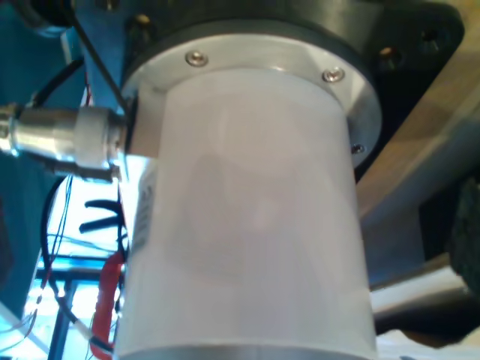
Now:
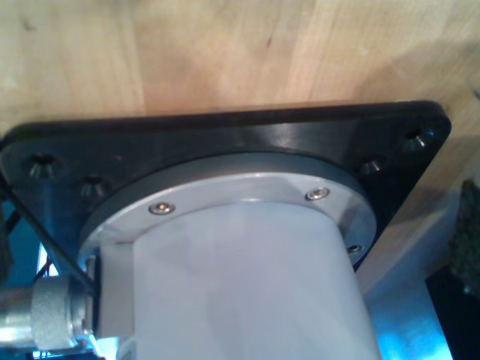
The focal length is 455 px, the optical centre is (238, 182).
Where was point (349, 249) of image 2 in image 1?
[353, 148]
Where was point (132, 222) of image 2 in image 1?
[169, 69]
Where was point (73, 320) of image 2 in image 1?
[108, 144]
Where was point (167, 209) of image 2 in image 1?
[201, 61]
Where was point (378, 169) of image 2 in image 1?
[393, 68]
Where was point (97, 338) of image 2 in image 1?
[127, 155]
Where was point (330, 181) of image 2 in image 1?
[346, 63]
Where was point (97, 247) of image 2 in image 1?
[137, 89]
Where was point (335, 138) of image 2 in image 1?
[359, 22]
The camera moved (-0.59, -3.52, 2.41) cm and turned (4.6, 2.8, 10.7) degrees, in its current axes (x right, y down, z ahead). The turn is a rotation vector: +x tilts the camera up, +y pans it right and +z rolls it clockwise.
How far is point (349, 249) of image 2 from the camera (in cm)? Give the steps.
In image 1: (353, 148)
Lens distortion: small
Without the rotation = (353, 148) rotated by (-4.6, -2.8, -10.7) degrees = (324, 166)
Parallax in y = 166 - 249 = -83 px
Pixels from centre = 166 - 182 = -16 px
Depth = (focal length * move down - pixels from centre * move ahead) / parallax = (455 * (-3.52) - (-16) * 2.41) / (-83) = (-1601.6 - (-38.56)) / (-83) = -1563.04 / (-83) = 18.8 cm
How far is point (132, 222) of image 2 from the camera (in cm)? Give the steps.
In image 1: (169, 69)
Lens distortion: small
Without the rotation = (169, 69) rotated by (-4.6, -2.8, -10.7) degrees = (131, 123)
Parallax in y = 123 - 222 = -99 px
Pixels from centre = 123 - 182 = -59 px
Depth = (focal length * move down - pixels from centre * move ahead) / parallax = (455 * (-3.52) - (-59) * 2.41) / (-99) = (-1601.6 - (-142.19)) / (-99) = -1459.41 / (-99) = 14.7 cm
